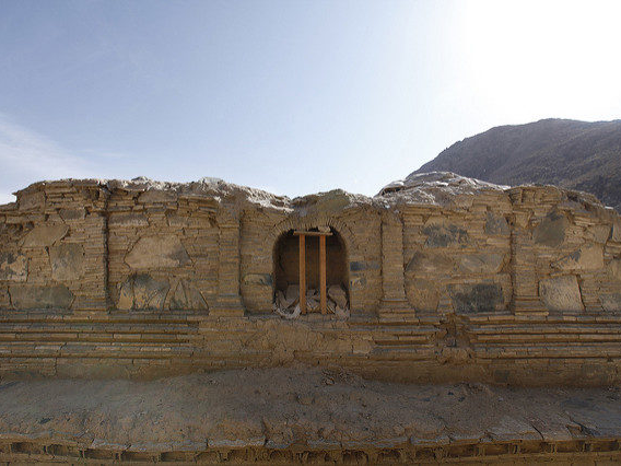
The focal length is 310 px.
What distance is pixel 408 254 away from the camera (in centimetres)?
559

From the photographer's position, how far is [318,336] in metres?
5.24

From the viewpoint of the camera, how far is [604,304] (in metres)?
5.74

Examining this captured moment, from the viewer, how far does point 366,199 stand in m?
5.63

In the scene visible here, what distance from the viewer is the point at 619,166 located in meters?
19.2

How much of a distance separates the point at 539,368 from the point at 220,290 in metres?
5.54

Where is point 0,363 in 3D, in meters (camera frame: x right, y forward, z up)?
(-5.28, 5.19, -2.22)

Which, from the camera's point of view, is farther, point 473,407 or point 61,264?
point 61,264

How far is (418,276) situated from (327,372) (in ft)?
7.42

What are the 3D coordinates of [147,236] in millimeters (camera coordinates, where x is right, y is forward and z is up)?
(-2918, 5494, -69)

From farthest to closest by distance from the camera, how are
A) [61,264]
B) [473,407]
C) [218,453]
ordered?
[61,264] > [473,407] > [218,453]

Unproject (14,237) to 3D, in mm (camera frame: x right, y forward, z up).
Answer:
(-5423, 5597, -91)

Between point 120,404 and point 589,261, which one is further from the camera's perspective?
point 589,261

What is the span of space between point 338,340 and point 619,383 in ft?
15.8

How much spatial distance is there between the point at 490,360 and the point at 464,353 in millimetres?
470

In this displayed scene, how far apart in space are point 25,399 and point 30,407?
0.28 meters

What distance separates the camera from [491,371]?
17.4 ft

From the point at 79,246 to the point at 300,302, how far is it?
4066 millimetres

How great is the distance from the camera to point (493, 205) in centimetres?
576

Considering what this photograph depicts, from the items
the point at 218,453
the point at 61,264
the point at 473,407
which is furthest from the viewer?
the point at 61,264

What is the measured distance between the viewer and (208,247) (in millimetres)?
5445

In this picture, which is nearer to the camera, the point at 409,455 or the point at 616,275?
the point at 409,455

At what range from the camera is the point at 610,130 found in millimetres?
23635
